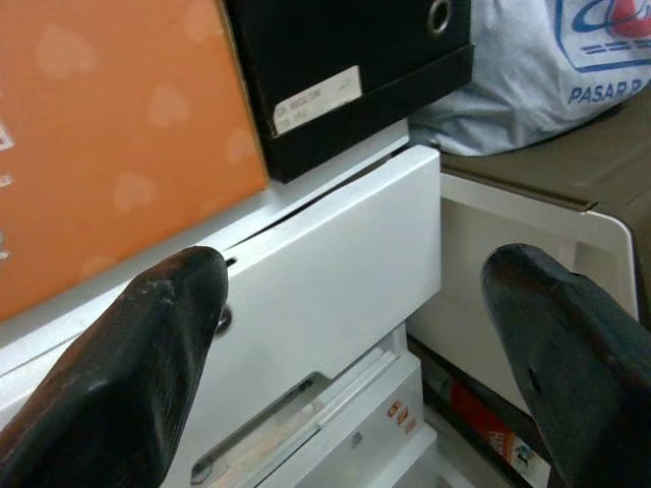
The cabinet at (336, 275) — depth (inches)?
12.2 inches

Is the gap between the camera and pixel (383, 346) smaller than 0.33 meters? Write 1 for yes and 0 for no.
0

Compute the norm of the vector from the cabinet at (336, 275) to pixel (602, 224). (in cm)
17.4 centimeters

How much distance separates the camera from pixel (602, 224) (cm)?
24.8 centimeters

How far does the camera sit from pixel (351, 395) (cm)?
46.7 centimeters

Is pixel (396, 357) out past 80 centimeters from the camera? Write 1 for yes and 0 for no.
0

